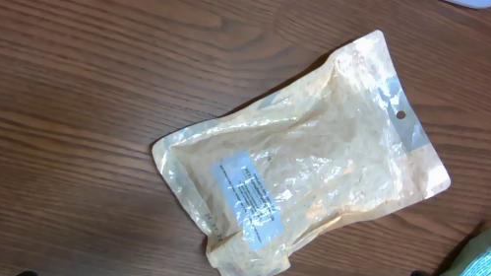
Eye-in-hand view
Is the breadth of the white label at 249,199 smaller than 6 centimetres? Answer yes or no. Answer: Yes.
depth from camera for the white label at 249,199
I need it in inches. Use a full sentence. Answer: From where the picture was taken, the white label at 249,199 is about 10.0 inches away.
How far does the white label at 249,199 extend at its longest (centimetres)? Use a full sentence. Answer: The maximum extent of the white label at 249,199 is roughly 7.6 centimetres.
